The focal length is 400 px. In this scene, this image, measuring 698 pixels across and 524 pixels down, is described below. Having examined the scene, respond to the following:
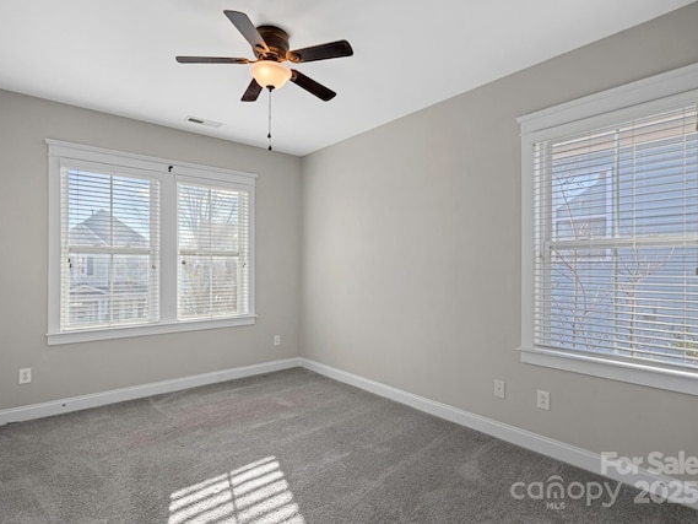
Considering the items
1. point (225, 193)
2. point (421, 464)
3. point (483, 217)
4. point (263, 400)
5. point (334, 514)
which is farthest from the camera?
point (225, 193)

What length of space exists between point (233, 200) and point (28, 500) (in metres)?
3.22

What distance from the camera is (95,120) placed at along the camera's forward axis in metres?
3.62

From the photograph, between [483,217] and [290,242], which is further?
[290,242]

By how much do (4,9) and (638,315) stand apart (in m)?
4.13

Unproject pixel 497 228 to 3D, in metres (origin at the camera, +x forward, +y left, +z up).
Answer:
(3.12, -1.14, 0.26)

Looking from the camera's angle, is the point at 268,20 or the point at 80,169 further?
the point at 80,169

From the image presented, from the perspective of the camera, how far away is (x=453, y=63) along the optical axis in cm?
287

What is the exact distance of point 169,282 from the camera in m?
4.09

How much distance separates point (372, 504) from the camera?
7.31ft

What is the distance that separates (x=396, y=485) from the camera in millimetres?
2425

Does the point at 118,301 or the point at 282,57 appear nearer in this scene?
the point at 282,57

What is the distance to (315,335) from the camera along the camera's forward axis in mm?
4953

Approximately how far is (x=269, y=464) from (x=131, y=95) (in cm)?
314

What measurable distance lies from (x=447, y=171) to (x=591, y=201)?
1.16 meters

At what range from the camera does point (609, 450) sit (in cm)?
254

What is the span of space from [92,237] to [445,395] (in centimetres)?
350

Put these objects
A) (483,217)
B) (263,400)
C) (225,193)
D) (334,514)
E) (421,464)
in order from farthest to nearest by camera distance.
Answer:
(225,193), (263,400), (483,217), (421,464), (334,514)

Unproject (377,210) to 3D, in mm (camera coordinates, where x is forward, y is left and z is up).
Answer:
(4158, -289, 538)

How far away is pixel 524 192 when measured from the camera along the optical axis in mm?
2951

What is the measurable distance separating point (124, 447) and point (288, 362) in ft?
7.78

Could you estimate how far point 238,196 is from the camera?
465 cm

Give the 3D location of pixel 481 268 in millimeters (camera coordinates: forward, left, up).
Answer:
(3220, -1055, -48)
